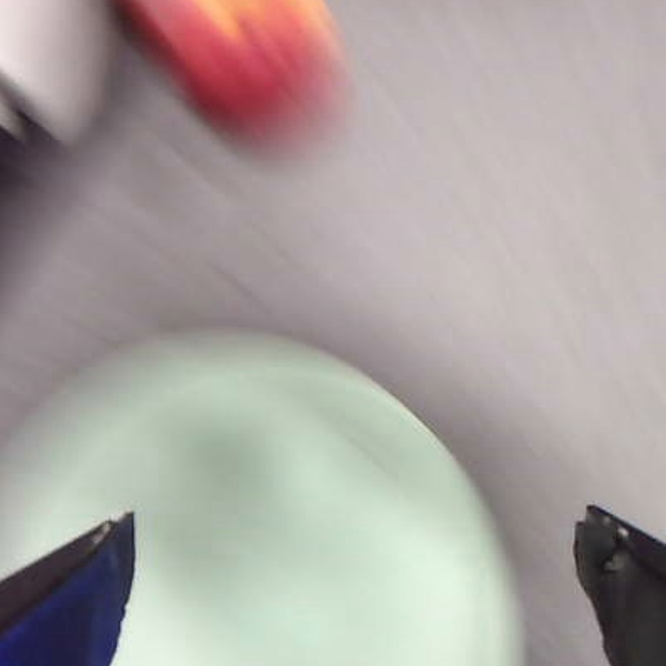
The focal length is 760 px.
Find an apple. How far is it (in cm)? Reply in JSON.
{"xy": [237, 47], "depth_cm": 30.7}
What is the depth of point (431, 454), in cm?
28.2
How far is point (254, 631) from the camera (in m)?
0.285
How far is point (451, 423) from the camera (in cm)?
28.9
